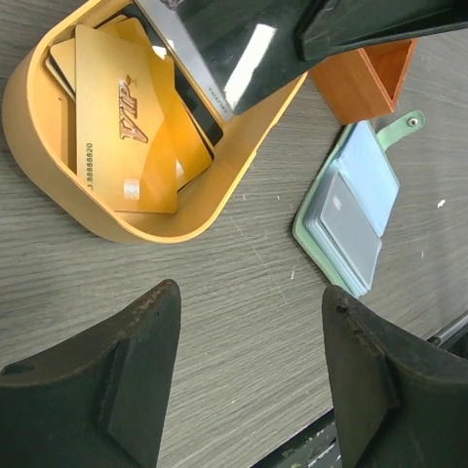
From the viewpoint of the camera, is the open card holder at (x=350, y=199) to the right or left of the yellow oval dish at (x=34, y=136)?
right
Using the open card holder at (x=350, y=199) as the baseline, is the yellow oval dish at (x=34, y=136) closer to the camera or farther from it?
closer
